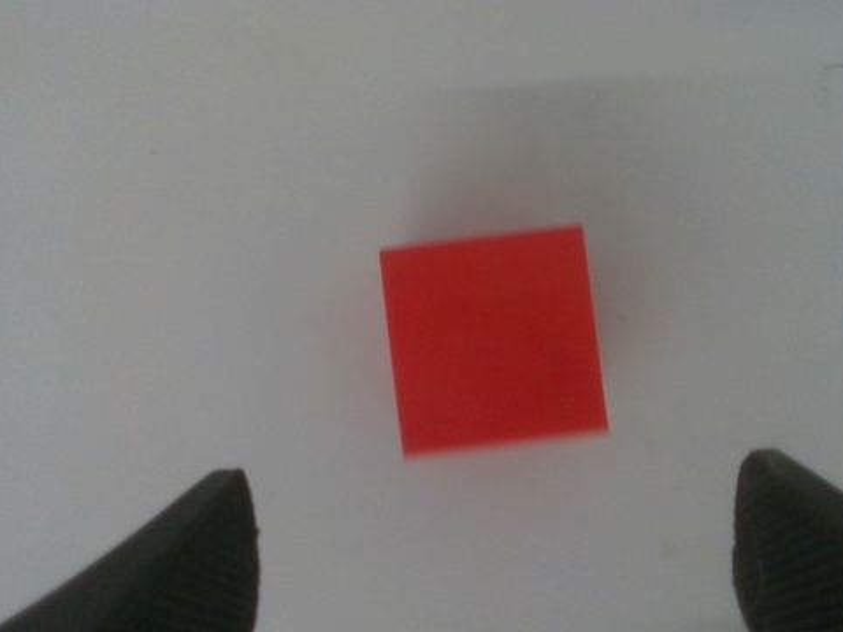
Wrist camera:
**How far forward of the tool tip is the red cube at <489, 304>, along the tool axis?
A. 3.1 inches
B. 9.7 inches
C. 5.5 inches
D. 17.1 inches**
A

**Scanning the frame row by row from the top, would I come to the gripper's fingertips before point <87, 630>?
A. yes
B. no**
A

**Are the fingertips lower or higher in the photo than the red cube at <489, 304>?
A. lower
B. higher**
A

